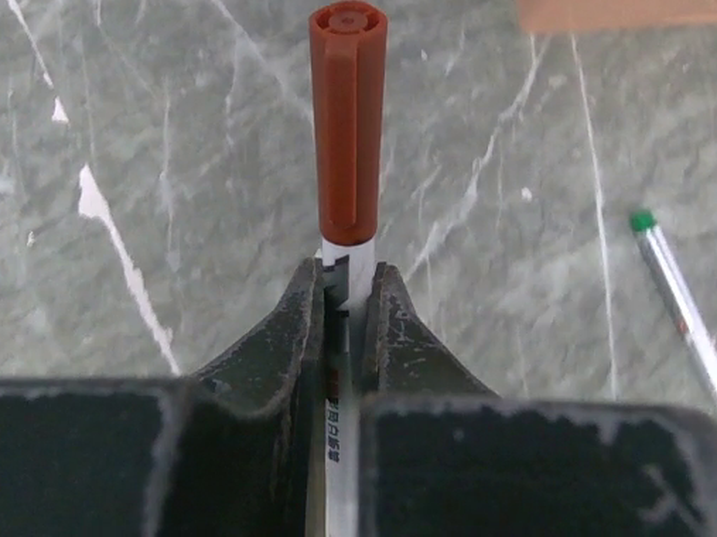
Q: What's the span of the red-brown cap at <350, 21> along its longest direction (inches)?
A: 1.7
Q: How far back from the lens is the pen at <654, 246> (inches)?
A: 10.5
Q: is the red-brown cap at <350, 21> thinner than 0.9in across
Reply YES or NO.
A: YES
